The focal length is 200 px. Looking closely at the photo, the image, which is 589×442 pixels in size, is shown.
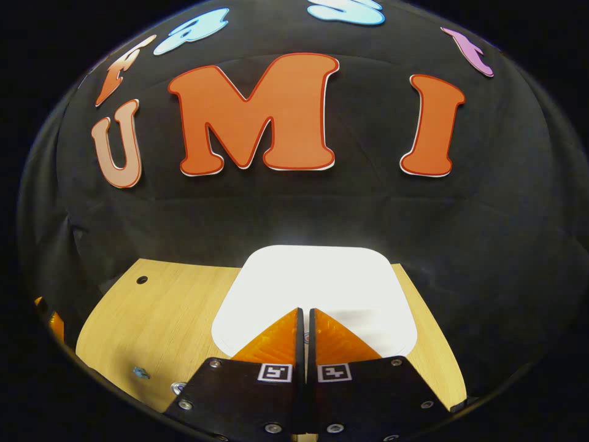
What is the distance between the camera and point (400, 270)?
562 mm

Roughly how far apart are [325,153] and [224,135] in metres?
0.210

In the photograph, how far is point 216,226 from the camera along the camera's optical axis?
1.658 feet

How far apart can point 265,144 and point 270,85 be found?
14.1cm

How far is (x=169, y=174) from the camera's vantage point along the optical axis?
0.405 m

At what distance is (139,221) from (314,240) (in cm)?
58.3

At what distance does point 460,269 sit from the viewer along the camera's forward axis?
1.617 feet

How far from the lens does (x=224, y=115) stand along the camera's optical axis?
319 millimetres

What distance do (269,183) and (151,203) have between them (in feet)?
1.226

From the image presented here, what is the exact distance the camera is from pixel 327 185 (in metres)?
0.411

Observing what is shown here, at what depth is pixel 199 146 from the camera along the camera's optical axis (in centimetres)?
36.1

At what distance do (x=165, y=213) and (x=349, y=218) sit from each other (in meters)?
0.511

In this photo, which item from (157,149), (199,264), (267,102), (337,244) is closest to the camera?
(267,102)

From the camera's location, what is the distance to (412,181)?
0.384 m

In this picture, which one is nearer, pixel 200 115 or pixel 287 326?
pixel 287 326

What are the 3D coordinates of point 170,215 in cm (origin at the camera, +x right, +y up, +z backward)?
(-35.9, 2.2, -48.8)

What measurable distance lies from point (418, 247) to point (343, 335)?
537 millimetres

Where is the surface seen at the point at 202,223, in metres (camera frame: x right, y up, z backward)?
(-0.257, -0.007, -0.503)

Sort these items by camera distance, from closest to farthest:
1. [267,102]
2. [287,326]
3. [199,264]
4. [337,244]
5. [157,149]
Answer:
[287,326]
[267,102]
[157,149]
[337,244]
[199,264]

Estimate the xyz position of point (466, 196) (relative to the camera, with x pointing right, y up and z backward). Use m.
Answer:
(0.477, 0.084, -0.385)

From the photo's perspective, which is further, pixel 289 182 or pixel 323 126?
pixel 289 182

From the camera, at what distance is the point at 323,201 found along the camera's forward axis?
1.433ft
